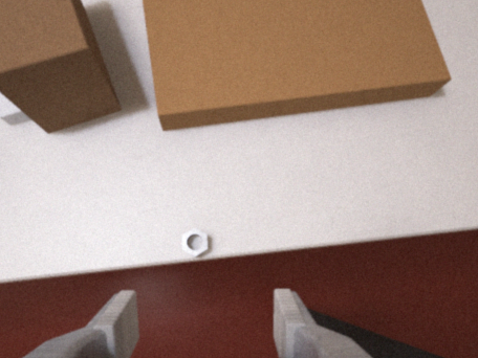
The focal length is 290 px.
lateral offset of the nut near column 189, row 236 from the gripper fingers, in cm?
Probably 1.9 cm left.

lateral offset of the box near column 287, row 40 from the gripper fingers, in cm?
Probably 6.3 cm right.

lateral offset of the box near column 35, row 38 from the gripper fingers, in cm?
Probably 11.2 cm left.

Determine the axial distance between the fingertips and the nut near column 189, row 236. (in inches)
The nut near column 189, row 236: 3.8 in.

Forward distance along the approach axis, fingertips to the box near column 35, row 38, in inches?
Something like 3.2 in.

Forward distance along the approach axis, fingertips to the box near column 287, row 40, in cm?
Approx. 15.4 cm.

